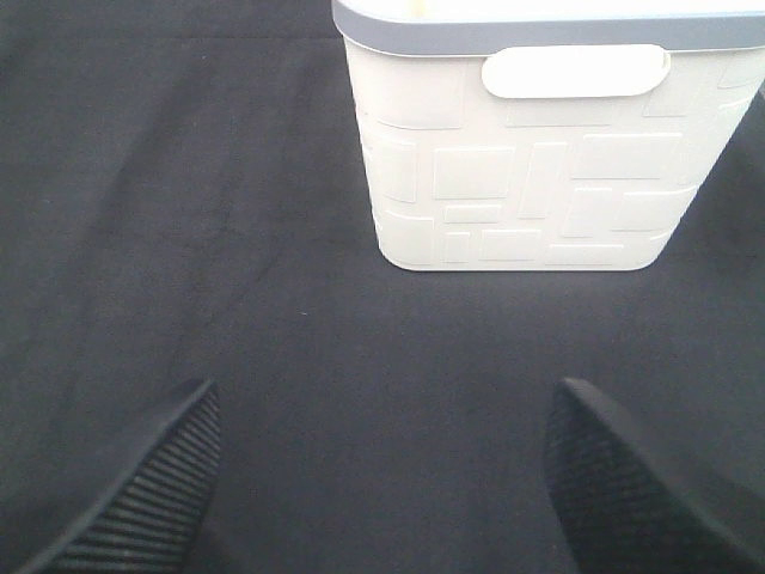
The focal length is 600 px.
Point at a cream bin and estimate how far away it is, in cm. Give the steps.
Position in the image: (539, 156)
Opposite edges: (360, 135), (732, 135)
Size in pixels = 732 − 360 = 372 px
Physical size ≈ 22.3 cm
Depth = focal length × physical size ÷ size in pixels = 600 × 22.3 ÷ 372 = 36.0 cm
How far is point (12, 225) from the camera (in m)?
0.536
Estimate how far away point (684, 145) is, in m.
0.362
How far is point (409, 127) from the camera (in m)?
0.352
